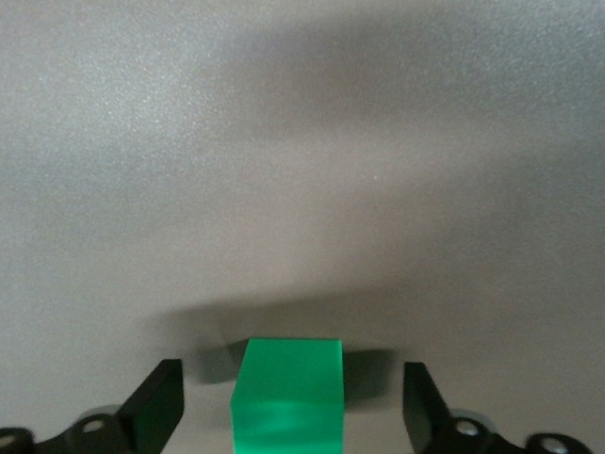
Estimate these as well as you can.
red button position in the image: Not visible
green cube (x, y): 290,416
